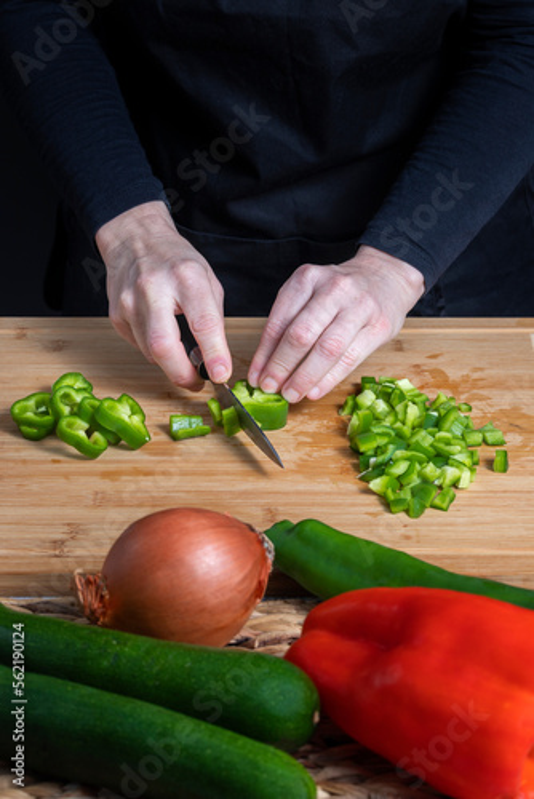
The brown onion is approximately 7 cm in width.
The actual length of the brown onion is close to 11 cm.
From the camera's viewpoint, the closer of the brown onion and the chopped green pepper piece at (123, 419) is the brown onion.
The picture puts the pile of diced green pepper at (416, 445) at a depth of 100 cm.
